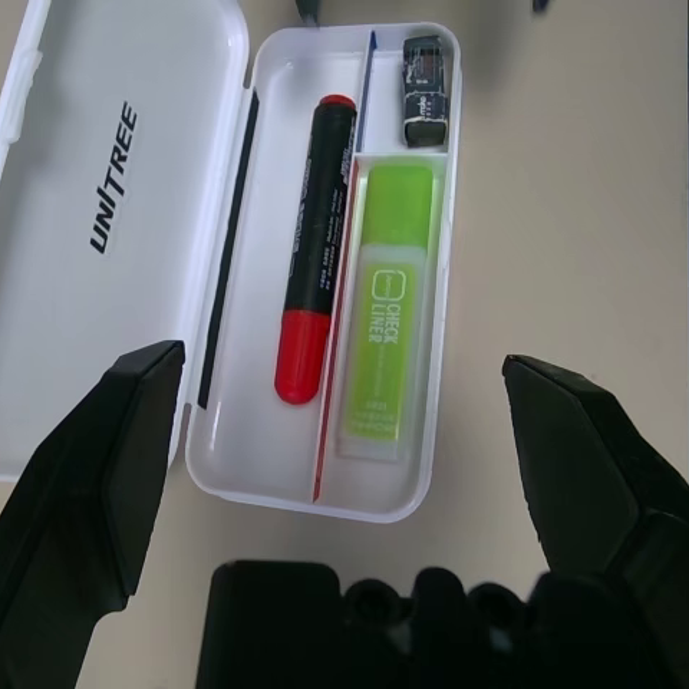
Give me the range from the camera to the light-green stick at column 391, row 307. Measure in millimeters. approx. 203 millimeters
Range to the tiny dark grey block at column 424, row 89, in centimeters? approx. 22.2 centimeters
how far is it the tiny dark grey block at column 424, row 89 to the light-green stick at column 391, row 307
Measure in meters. approx. 0.090 meters
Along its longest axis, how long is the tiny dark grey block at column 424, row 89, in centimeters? approx. 4.6 centimeters
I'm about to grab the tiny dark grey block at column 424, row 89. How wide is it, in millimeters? approx. 16 millimeters
